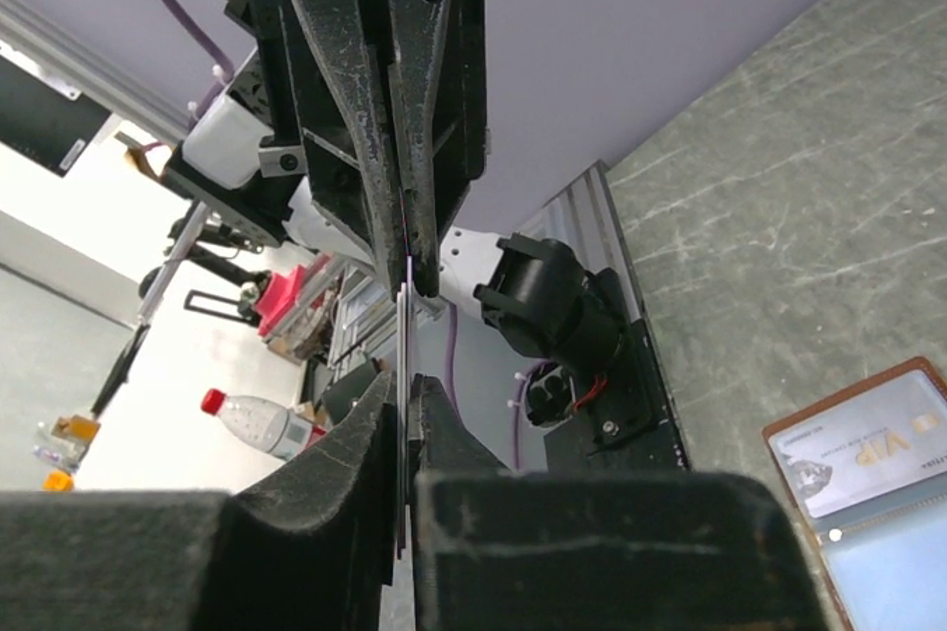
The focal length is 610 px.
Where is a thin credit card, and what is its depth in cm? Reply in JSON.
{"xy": [883, 441], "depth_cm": 34.3}
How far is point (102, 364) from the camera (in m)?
2.984
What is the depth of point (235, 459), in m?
2.882
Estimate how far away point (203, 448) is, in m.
2.825
